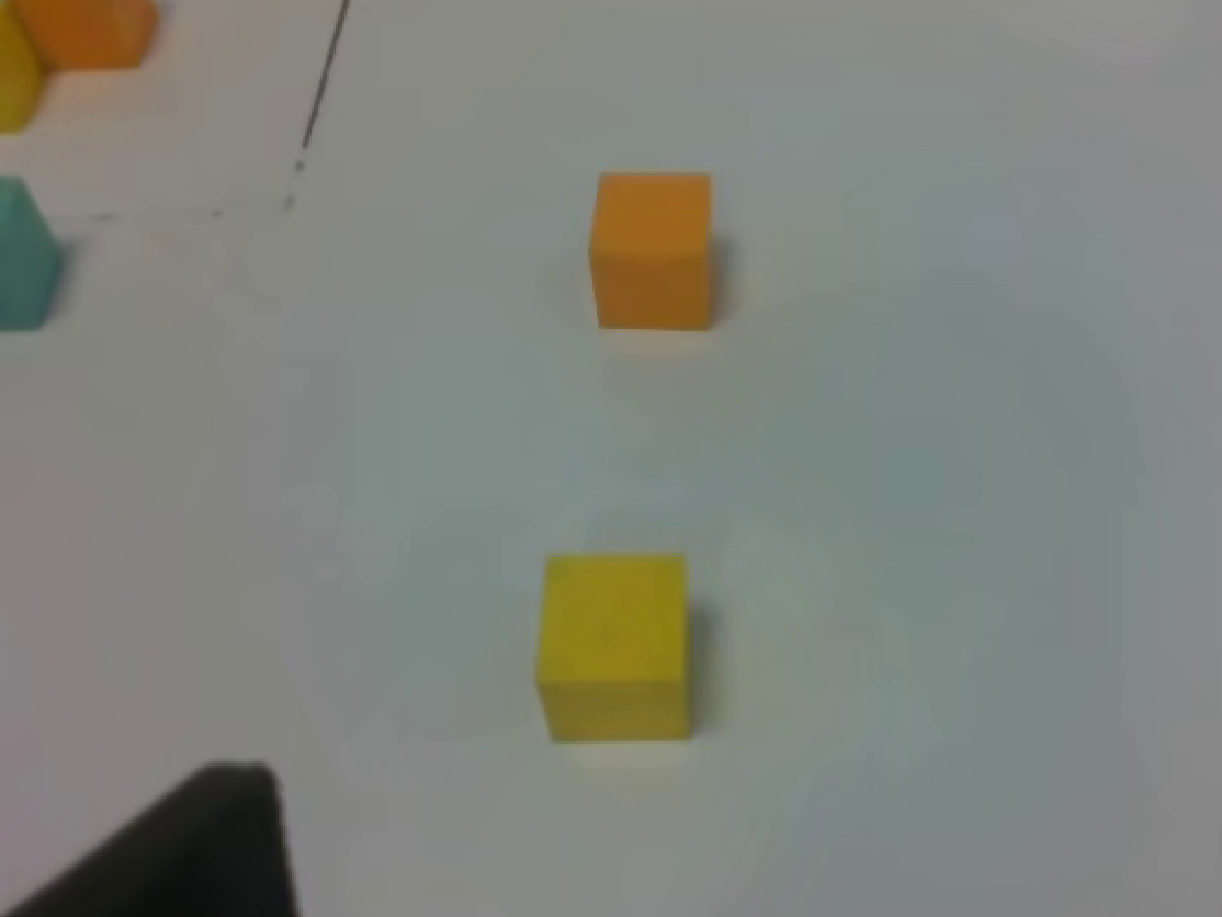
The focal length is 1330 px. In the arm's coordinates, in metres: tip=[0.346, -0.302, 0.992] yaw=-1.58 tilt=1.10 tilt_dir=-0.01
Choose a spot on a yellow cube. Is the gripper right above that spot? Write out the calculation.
Yellow cube: at (617, 643)
Going straight down, the gripper lands: below the image
Offset right in the image: about -0.019 m
Offset up in the image: about 0.140 m
Image right, in the arm's axes = (cos(yaw), sin(yaw)) = (cos(-1.58), sin(-1.58)) = (-0.009, -1.000)
Image up, in the arm's axes = (-sin(yaw), cos(yaw)) = (1.000, -0.009)
Move = offset right * image right + offset up * image up = -0.019 * (-0.009, -1.000) + 0.140 * (1.000, -0.009) = (0.140, 0.018) m
Goal = tip + move = (0.346, -0.302) + (0.140, 0.018) = (0.486, -0.284) m
Length of the move = sqrt(0.140^2 + 0.018^2) = 0.141 m
Lined up (within 0.02 m)? 0.141 >= 0.02, so no
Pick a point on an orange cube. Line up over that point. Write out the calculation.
Orange cube: at (652, 248)
Going straight down, the gripper lands: below the image
Offset right in the image: about -0.011 m
Offset up in the image: about 0.283 m
Image right, in the arm's axes = (cos(yaw), sin(yaw)) = (cos(-1.58), sin(-1.58)) = (-0.009, -1.000)
Image up, in the arm's axes = (-sin(yaw), cos(yaw)) = (1.000, -0.009)
Move = offset right * image right + offset up * image up = -0.011 * (-0.009, -1.000) + 0.283 * (1.000, -0.009) = (0.283, 0.008) m
Goal = tip + move = (0.346, -0.302) + (0.283, 0.008) = (0.629, -0.294) m
Length of the move = sqrt(0.283^2 + 0.008^2) = 0.283 m
Lined up already (within 0.02 m)? 0.283 >= 0.02, so no
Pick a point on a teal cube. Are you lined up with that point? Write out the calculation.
Teal cube: at (20, 253)
Going straight down, the gripper lands: below the image
Offset right in the image: about -0.221 m
Offset up in the image: about 0.298 m
Image right, in the arm's axes = (cos(yaw), sin(yaw)) = (cos(-1.58), sin(-1.58)) = (-0.009, -1.000)
Image up, in the arm's axes = (-sin(yaw), cos(yaw)) = (1.000, -0.009)
Move = offset right * image right + offset up * image up = -0.221 * (-0.009, -1.000) + 0.298 * (1.000, -0.009) = (0.300, 0.218) m
Goal = tip + move = (0.346, -0.302) + (0.300, 0.218) = (0.646, -0.084) m
Length of the move = sqrt(0.300^2 + 0.218^2) = 0.371 m
Lined up (within 0.02 m)? 0.371 >= 0.02, so no
